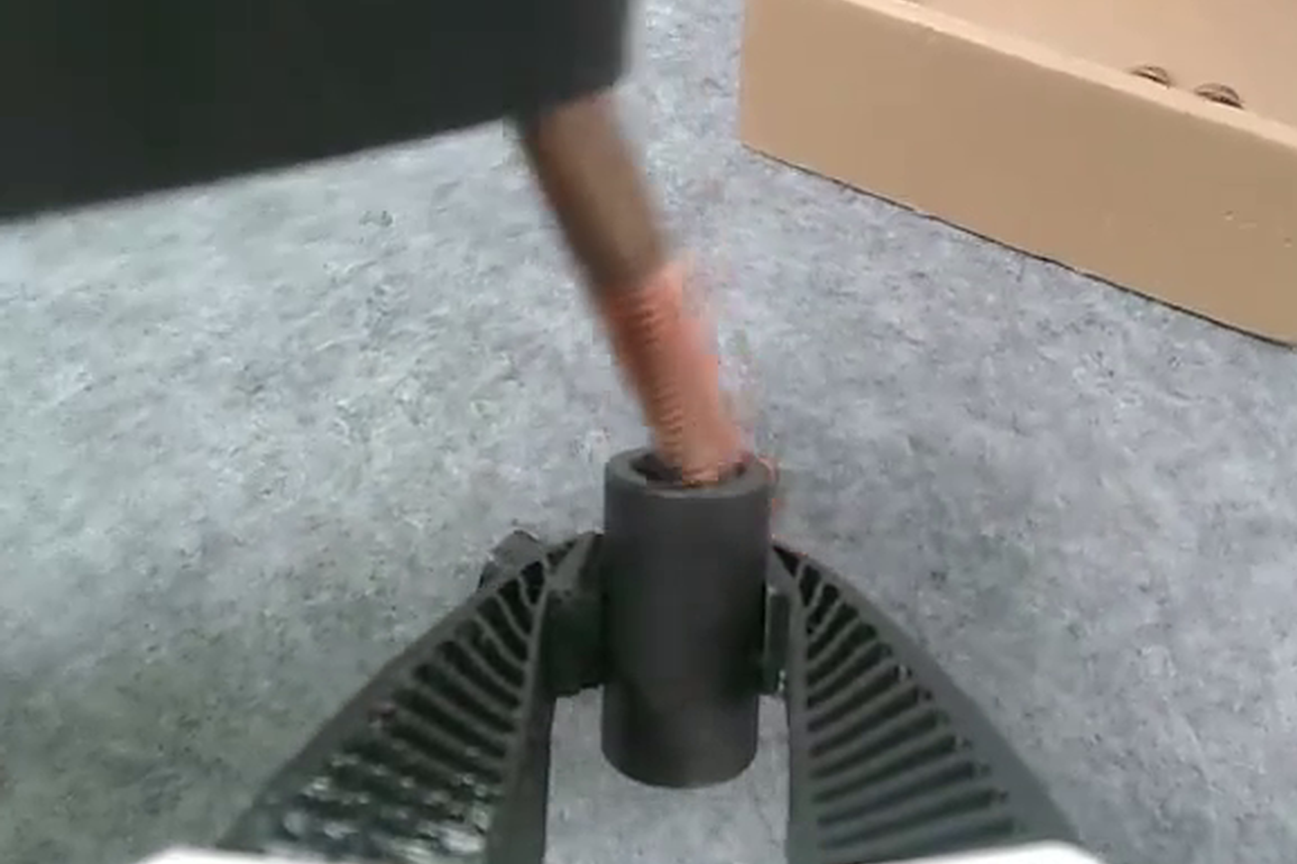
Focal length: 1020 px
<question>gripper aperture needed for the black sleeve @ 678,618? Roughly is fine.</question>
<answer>roughly 0.02 m</answer>
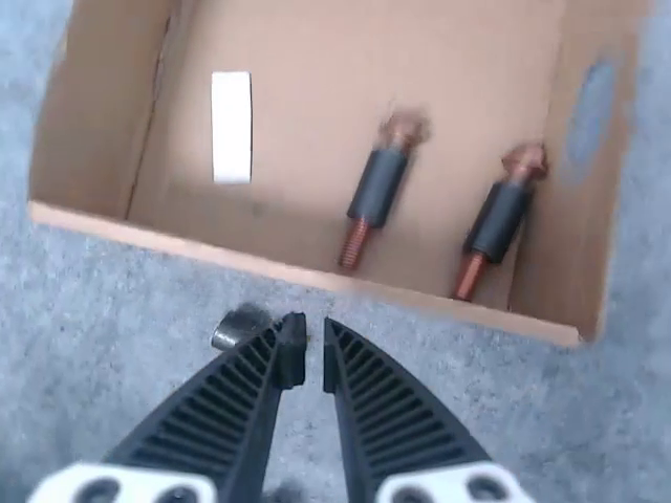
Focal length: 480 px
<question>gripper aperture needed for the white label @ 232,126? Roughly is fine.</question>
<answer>roughly 0.02 m</answer>
